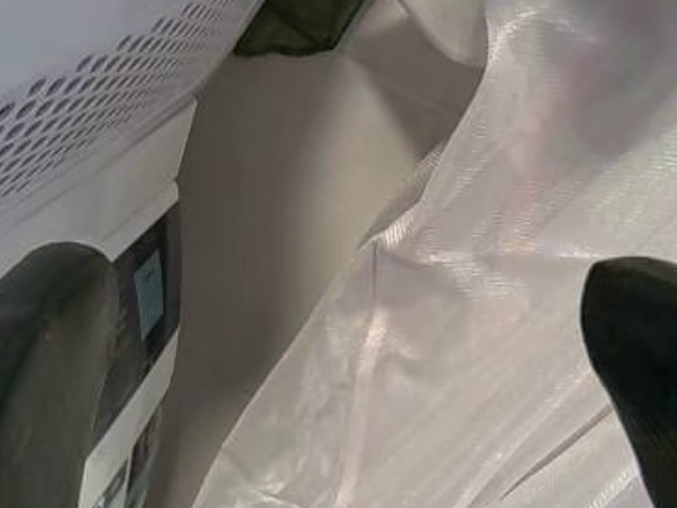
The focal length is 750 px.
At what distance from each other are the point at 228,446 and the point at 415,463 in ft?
0.477

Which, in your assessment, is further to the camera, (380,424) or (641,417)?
(380,424)

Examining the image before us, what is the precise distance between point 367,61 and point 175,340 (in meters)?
0.189

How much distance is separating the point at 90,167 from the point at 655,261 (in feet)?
0.687

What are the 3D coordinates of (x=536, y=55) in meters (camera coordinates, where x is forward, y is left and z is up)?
(0.332, -0.088, 0.089)

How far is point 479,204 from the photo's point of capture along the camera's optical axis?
36.3 centimetres

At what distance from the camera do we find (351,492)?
43.3 cm

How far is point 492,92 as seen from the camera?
343mm

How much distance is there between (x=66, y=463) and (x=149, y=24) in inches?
5.34

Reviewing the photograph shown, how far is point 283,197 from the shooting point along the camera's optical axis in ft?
1.544

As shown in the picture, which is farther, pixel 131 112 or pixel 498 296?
pixel 498 296

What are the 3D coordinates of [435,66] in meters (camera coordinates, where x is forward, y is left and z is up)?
(0.395, -0.051, 0.100)

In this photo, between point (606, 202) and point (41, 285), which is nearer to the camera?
point (41, 285)

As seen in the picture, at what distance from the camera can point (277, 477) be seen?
1.549 ft

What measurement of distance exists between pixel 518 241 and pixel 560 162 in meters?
0.040

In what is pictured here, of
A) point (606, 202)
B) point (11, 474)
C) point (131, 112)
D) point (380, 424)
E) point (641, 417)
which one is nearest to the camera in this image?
point (11, 474)

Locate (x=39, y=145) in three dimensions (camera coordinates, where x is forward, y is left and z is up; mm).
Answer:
(183, 76, 28)

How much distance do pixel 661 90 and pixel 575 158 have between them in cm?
4.6

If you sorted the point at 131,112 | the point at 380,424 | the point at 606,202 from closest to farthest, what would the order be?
1. the point at 131,112
2. the point at 606,202
3. the point at 380,424

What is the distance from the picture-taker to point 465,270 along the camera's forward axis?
1.212ft

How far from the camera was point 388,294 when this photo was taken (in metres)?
0.399

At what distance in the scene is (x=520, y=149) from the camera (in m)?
0.346

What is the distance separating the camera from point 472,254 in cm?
36.8
